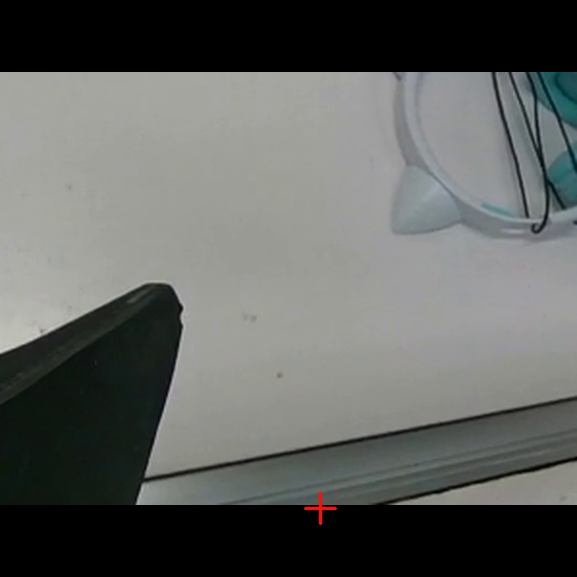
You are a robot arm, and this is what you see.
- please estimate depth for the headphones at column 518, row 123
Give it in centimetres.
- 57.4 cm
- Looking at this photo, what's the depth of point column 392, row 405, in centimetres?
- 49.7 cm
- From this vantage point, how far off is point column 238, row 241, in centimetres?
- 49.3 cm
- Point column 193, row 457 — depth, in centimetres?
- 45.9 cm
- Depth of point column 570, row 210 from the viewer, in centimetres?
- 51.9 cm
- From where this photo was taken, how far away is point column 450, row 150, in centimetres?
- 55.2 cm
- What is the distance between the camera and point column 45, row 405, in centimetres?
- 10.6 cm
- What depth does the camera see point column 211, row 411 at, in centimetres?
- 46.7 cm
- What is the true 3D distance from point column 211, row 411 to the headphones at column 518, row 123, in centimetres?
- 32.0 cm
